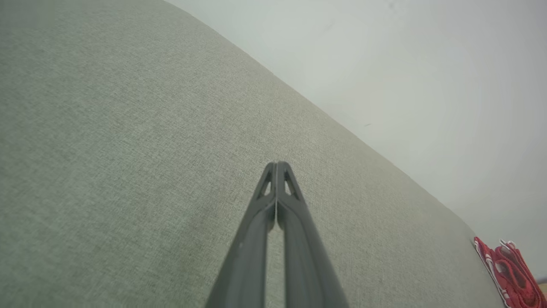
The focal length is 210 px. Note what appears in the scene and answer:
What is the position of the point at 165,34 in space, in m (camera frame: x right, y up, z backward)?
(-0.151, 0.175, -0.278)

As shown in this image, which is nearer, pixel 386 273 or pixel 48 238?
pixel 48 238

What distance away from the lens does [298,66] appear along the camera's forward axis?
0.568 metres

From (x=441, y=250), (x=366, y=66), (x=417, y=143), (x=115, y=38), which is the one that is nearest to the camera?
(x=115, y=38)

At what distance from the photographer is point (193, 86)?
235mm

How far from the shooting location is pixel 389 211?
302mm

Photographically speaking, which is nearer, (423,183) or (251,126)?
(251,126)

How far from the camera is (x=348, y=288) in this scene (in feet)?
0.617

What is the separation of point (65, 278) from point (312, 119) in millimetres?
339

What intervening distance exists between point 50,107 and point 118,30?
5.85 inches

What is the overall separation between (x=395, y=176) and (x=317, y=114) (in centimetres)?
21.6

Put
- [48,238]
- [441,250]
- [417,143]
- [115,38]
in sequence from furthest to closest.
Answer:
[417,143] > [441,250] > [115,38] > [48,238]

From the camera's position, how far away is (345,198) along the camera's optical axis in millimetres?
261

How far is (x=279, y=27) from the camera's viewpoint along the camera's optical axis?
1.717ft

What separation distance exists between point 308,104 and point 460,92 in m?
0.447

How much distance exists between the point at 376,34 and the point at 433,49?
0.145 meters

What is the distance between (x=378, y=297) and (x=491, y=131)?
26.57 inches

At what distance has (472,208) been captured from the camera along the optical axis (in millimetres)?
730

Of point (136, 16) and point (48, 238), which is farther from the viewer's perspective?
point (136, 16)

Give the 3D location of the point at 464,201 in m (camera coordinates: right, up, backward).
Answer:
(0.675, -0.139, -0.720)

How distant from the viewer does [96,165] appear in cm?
14.0

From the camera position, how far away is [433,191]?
71.6cm

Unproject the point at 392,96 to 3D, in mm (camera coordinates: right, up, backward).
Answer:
(325, 184, -571)
